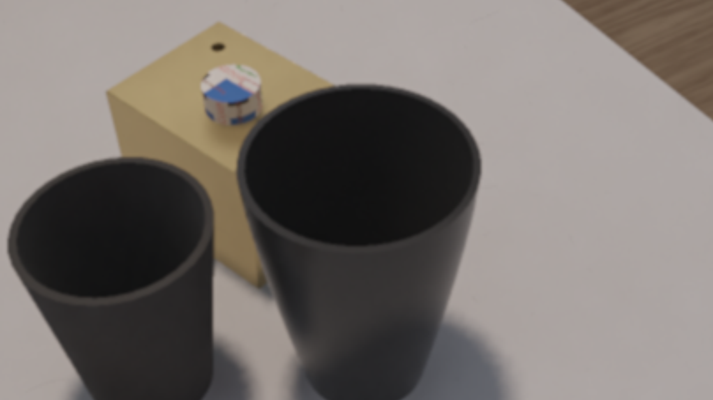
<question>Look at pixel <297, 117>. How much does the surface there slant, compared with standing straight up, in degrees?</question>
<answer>4</answer>
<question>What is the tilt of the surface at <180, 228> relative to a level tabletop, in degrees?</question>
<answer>83</answer>
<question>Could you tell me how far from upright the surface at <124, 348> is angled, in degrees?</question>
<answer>7</answer>
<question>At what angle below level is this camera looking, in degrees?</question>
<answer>46</answer>
